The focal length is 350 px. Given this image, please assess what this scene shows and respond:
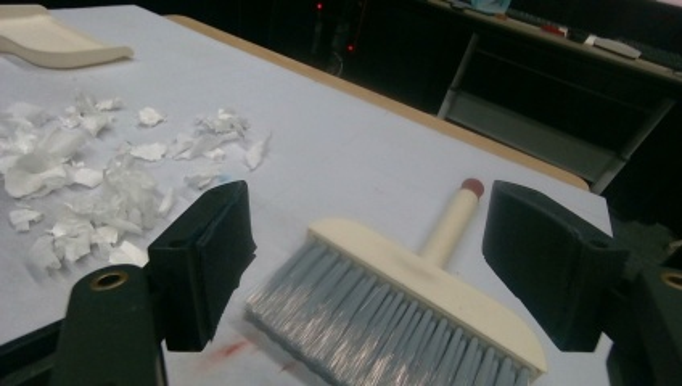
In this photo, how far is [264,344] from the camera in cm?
18.9

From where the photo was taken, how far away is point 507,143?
1.615m

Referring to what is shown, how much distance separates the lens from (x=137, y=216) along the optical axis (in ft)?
0.788

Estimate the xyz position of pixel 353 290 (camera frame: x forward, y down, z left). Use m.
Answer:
(0.214, 0.059, -0.008)

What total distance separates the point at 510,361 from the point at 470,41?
5.219ft

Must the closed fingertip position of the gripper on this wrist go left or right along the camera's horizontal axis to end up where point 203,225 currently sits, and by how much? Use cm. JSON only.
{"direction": "left", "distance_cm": 3.8}

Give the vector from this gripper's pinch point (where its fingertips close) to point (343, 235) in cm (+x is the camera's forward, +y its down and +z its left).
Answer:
(12.5, 2.0, 0.6)

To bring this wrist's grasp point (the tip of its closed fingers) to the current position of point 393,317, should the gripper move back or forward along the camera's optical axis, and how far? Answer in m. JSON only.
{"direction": "forward", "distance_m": 0.092}

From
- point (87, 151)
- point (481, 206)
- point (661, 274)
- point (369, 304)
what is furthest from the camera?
point (481, 206)

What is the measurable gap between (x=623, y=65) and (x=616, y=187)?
653 millimetres

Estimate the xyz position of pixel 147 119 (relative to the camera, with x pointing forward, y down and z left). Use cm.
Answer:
(33.7, -7.2, 18.7)

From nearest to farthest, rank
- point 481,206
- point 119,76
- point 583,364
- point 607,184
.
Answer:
1. point 583,364
2. point 481,206
3. point 119,76
4. point 607,184

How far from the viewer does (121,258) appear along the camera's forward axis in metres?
0.211

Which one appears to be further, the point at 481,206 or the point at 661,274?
the point at 481,206

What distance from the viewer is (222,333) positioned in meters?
0.189

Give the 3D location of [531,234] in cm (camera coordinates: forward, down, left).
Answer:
(8.4, 1.0, -4.6)

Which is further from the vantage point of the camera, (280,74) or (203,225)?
(280,74)

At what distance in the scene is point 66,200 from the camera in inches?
9.33

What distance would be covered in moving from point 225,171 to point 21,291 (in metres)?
0.155

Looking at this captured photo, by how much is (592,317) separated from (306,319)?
0.147 metres

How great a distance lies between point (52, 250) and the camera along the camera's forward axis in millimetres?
206

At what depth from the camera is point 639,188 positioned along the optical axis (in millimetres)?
1430

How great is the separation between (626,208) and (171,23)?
182.3 cm

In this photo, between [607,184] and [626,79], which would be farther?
[607,184]

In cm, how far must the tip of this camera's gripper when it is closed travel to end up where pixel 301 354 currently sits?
10.6

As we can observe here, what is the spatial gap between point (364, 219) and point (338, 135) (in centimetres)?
13.9

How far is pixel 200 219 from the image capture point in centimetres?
7.7
